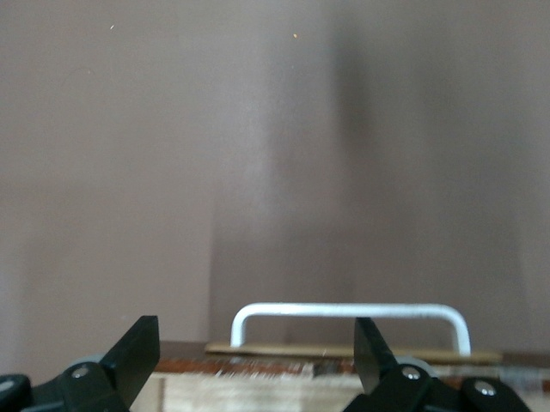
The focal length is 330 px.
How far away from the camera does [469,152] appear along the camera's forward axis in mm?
391

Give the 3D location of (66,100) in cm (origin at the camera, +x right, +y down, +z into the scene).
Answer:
(-30.8, -15.9, 48.1)

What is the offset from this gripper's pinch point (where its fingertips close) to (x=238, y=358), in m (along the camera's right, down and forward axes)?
(-0.016, 0.038, 0.058)

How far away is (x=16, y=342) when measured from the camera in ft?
1.411

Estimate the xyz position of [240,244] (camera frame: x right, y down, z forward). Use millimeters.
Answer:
(-46, 42, 411)

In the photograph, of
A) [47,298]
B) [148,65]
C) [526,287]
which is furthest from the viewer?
[148,65]

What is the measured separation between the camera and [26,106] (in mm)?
489

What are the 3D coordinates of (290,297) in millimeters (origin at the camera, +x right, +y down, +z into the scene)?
(14, 103, 392)

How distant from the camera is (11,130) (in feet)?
1.592

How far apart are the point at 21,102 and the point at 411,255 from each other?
0.585m

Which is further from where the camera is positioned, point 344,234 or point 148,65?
point 148,65

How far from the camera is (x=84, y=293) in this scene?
428 millimetres

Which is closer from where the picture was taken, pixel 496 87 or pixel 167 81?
pixel 496 87

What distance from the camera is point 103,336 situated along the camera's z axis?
415 millimetres

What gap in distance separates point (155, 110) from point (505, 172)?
448mm

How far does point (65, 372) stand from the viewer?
0.344 feet

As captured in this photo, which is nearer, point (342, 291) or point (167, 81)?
point (342, 291)

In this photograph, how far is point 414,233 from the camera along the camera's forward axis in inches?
15.14

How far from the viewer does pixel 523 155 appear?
1.254 feet

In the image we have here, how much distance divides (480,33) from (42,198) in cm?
61.8

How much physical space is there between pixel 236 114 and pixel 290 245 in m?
0.186

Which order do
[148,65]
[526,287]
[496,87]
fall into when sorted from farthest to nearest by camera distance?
[148,65] → [496,87] → [526,287]

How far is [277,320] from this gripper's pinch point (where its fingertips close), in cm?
23.5

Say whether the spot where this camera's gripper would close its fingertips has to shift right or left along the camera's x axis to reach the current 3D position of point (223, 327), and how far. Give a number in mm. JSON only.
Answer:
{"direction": "left", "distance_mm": 54}

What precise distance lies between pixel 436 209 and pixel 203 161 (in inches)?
11.56

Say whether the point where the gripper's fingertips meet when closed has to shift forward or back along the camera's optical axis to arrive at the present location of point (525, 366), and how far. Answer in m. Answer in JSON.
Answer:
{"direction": "forward", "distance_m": 0.034}

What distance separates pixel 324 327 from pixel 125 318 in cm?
24.7
